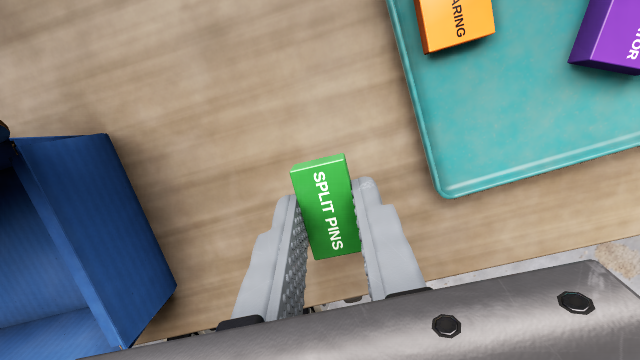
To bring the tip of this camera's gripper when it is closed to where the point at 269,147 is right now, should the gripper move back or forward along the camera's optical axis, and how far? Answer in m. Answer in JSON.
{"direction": "forward", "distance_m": 0.083}

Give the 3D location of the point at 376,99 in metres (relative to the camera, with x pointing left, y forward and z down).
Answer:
(-0.040, 0.222, -0.056)

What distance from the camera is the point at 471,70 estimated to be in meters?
0.21

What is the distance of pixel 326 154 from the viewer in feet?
0.77

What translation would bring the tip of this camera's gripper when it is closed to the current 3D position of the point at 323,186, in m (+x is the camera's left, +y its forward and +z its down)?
(0.003, -0.013, -0.009)

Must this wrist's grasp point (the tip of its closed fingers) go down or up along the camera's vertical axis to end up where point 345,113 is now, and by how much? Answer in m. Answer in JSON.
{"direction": "up", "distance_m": 0.059}

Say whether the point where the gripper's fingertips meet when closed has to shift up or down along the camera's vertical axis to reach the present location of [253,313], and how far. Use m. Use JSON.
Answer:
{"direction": "down", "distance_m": 0.025}

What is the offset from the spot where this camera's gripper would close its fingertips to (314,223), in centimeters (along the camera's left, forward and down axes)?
(0.7, -0.8, 0.8)

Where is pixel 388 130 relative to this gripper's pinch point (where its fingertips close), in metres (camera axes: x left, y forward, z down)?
(-0.045, 0.075, -0.047)

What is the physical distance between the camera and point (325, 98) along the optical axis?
22.4cm

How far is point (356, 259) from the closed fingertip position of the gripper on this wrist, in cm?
11.8

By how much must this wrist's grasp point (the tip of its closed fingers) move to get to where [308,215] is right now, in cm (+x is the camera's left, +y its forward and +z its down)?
(1.0, -0.9, 0.5)

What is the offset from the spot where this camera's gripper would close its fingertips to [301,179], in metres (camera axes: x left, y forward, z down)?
(0.013, -0.013, -0.012)

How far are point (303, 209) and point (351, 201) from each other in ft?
0.07

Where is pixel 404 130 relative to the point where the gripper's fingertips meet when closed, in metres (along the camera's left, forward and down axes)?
(-0.056, 0.074, -0.047)

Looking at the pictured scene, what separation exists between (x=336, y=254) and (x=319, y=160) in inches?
1.75

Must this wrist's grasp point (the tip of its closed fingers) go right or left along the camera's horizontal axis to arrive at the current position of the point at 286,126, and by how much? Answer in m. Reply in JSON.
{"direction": "left", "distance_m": 0.029}

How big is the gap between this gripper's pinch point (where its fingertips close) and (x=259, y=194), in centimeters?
10.6

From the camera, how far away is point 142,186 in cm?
24.9

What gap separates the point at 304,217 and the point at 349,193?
0.02m
